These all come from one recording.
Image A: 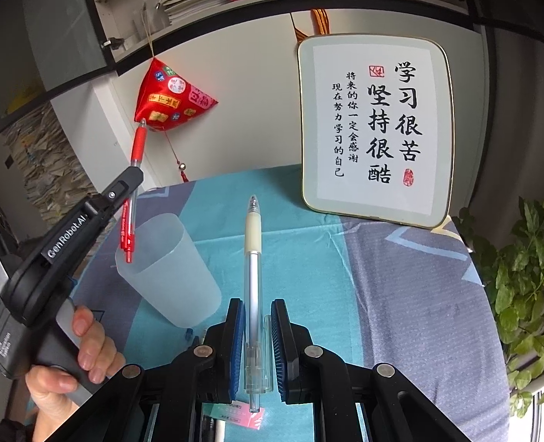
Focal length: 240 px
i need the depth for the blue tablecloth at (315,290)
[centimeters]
22.5 centimetres
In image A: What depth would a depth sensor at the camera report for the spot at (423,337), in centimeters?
16.0 centimetres
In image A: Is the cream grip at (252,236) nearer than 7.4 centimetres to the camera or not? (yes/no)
no
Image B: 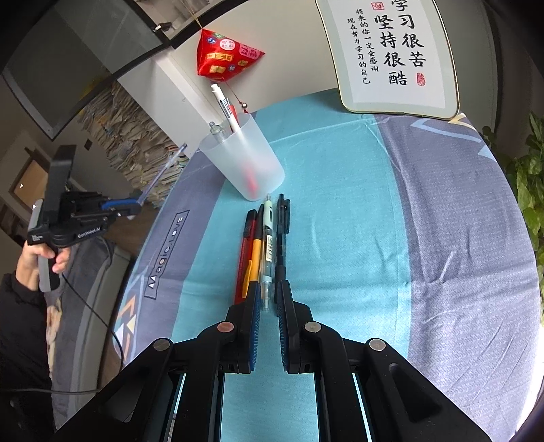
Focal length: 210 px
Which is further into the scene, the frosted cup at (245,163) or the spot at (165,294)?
the spot at (165,294)
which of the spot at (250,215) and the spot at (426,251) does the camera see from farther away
the spot at (250,215)
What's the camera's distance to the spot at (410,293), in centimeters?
13.1 centimetres
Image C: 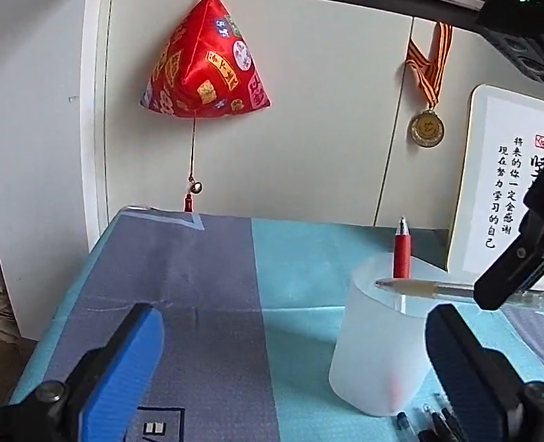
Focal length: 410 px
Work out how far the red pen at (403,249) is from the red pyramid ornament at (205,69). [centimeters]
36.5 centimetres
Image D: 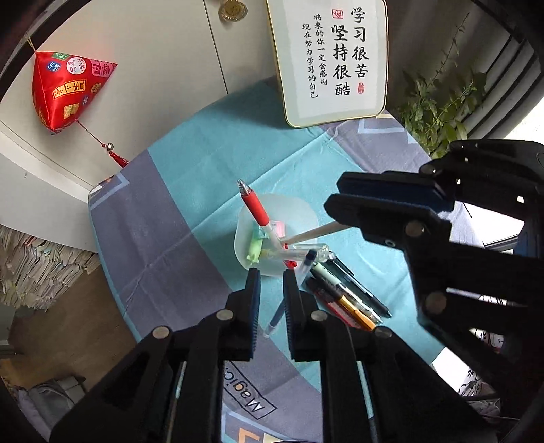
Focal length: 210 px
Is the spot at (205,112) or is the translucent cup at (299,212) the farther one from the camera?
the spot at (205,112)
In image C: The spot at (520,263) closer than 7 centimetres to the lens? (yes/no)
no
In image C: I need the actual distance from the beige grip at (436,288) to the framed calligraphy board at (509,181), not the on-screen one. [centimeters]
27.2 centimetres
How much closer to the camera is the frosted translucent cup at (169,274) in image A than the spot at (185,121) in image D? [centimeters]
15.3 centimetres
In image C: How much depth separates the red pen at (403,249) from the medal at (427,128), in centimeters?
42.2 centimetres
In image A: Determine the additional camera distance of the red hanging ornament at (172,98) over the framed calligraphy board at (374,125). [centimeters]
20.1 centimetres
